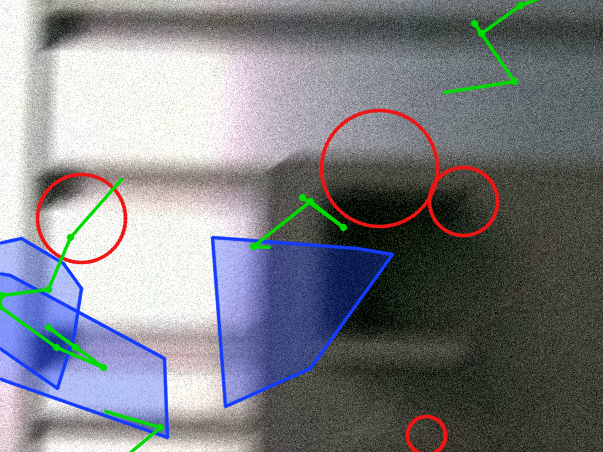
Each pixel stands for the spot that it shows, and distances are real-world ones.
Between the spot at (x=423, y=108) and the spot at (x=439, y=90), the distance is 0.006 metres.
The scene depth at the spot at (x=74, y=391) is 0.229 metres.
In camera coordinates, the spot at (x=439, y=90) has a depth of 0.226 metres.
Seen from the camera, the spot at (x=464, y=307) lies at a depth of 0.213 metres.
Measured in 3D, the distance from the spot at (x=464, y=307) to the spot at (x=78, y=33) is 0.119 metres.
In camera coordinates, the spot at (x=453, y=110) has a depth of 0.224 metres.
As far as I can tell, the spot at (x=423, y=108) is 0.225 metres from the camera.
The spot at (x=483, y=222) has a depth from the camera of 0.215 metres.
